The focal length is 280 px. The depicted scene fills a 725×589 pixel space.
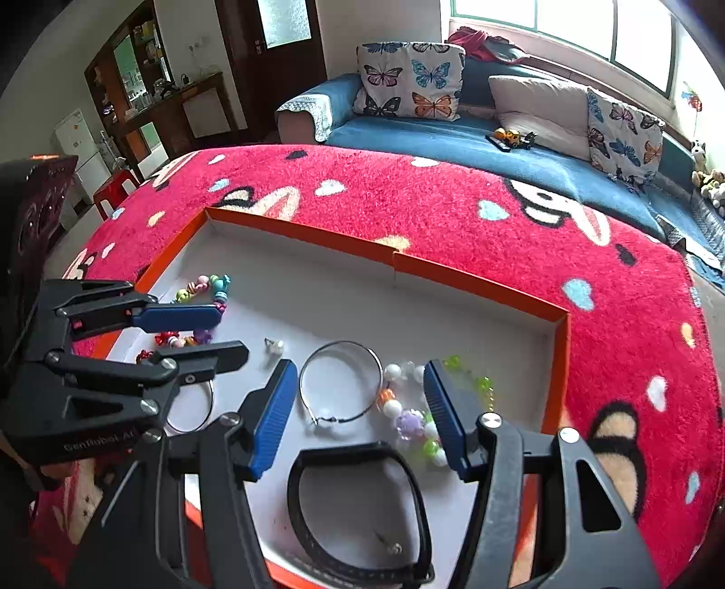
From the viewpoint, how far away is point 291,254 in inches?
8.23

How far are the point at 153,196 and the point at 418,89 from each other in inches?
53.17

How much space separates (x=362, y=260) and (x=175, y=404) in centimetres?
16.5

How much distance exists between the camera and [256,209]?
261 mm

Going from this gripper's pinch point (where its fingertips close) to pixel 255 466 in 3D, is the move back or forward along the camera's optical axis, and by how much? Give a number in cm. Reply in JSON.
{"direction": "back", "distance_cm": 6.4}

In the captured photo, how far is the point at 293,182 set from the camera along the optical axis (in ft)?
0.932

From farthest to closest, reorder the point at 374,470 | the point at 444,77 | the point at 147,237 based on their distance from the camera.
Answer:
the point at 444,77 > the point at 147,237 > the point at 374,470

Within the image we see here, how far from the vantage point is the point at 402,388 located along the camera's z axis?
148mm

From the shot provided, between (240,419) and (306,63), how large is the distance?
223.8cm

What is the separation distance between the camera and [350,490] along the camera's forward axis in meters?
0.119

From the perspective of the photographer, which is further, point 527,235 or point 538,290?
point 527,235

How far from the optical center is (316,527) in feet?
0.351

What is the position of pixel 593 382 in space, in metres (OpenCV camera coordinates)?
(0.154, 0.057, 0.131)

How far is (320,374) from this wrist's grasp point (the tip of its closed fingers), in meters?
0.039

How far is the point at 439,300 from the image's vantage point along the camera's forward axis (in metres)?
0.174

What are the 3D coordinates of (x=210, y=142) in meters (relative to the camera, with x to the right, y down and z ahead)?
(-1.557, -1.570, 2.206)

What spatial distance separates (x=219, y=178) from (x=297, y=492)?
0.375 metres

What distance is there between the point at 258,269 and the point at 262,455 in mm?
160

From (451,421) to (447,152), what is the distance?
1.107 meters

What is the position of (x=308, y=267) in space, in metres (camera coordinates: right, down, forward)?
(-0.040, -0.021, 0.202)

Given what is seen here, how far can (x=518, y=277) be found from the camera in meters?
0.184

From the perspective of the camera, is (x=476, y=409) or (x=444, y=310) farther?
(x=444, y=310)

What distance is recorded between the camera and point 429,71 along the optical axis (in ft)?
3.482

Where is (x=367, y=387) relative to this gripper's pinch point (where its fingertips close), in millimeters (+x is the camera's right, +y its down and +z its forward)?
(1, 15, 21)

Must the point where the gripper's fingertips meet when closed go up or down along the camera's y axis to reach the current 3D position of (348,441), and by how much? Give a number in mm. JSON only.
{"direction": "down", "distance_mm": 41}

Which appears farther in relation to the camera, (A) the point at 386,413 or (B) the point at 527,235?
(B) the point at 527,235

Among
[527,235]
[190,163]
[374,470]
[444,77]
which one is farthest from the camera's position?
[444,77]
